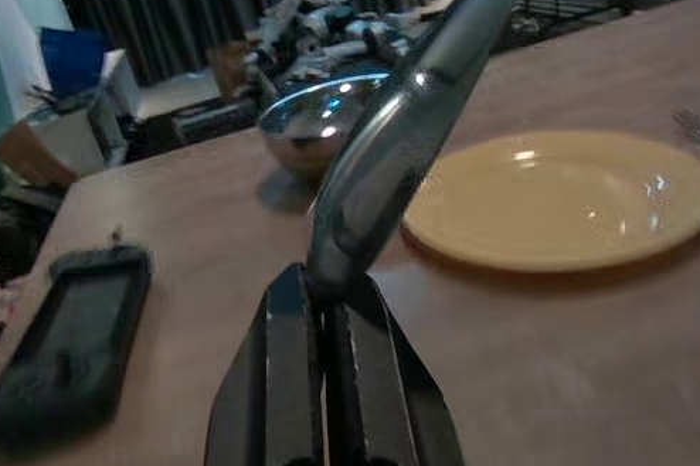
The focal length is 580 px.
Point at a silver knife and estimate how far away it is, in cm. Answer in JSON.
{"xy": [413, 121], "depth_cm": 8.4}
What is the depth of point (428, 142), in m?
0.084
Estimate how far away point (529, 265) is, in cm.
35.4
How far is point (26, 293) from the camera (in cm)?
53.0
